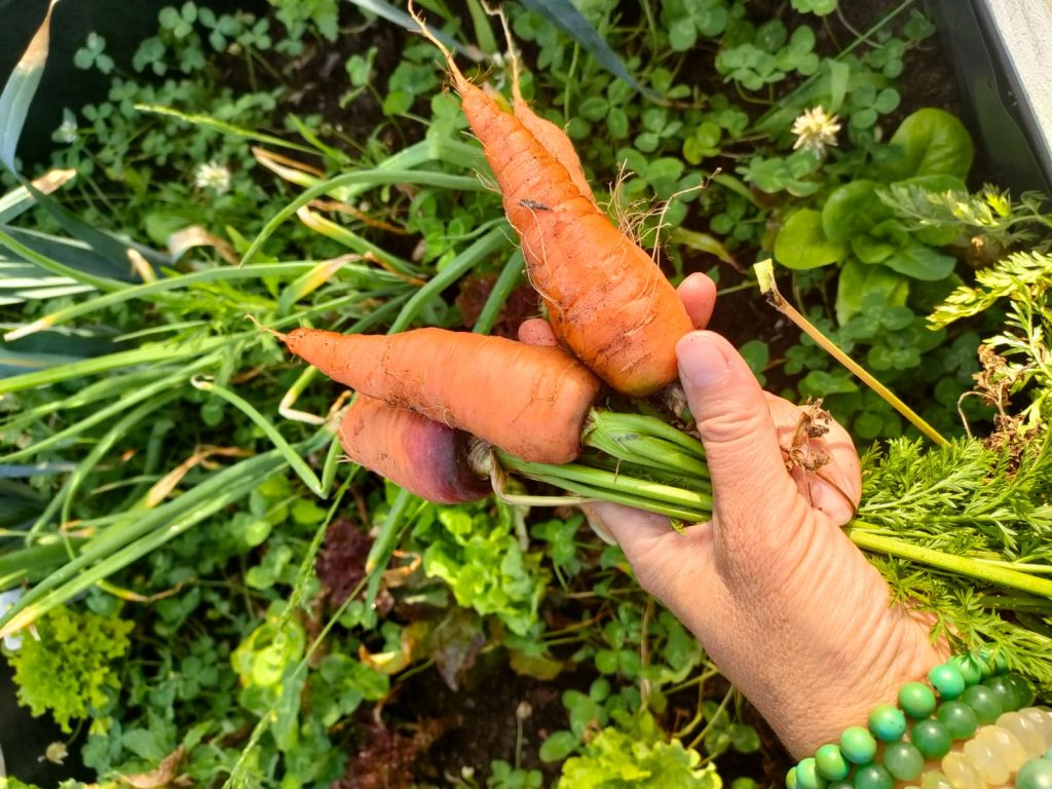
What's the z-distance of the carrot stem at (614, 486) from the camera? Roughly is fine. It's about 23 centimetres away.
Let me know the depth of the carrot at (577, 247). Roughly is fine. I'd estimate 23 centimetres.
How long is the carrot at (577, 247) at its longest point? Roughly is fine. 13 centimetres, roughly.
